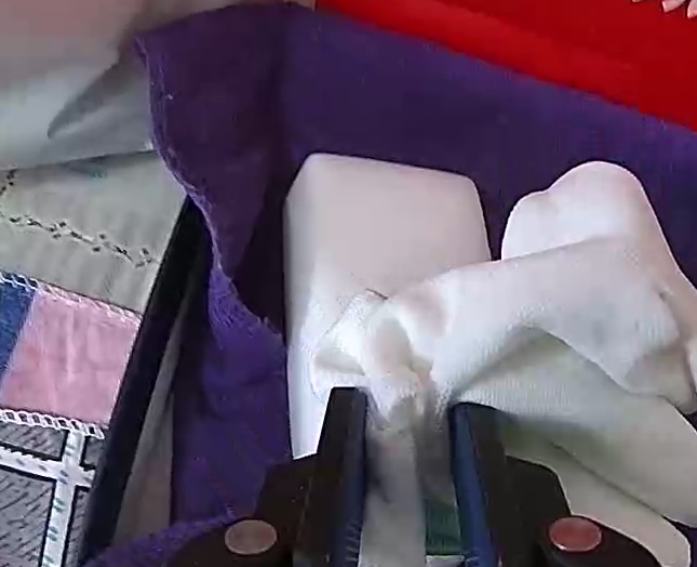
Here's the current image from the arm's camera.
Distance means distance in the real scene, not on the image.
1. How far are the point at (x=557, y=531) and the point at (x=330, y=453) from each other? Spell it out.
Thirty-seven millimetres.
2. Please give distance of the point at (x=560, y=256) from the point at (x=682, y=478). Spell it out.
Fifty-five millimetres.
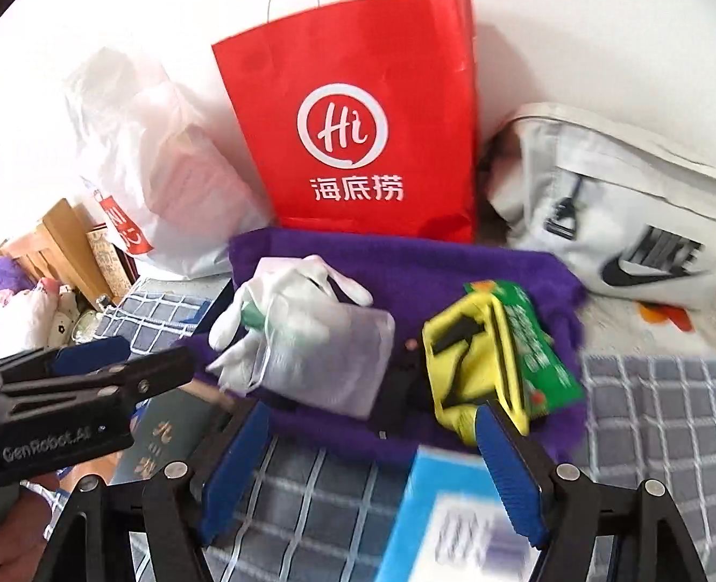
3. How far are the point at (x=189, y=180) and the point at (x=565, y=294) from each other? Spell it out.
Three hundred eighty-nine millimetres.
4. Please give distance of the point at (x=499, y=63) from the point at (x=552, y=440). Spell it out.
Three hundred sixty-five millimetres.
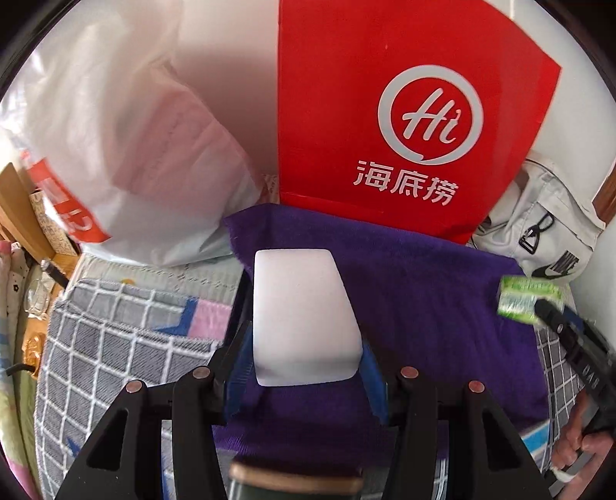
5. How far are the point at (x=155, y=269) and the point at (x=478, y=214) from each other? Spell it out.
Three hundred forty-two millimetres.
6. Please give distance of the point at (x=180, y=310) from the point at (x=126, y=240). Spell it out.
Eighty-two millimetres.
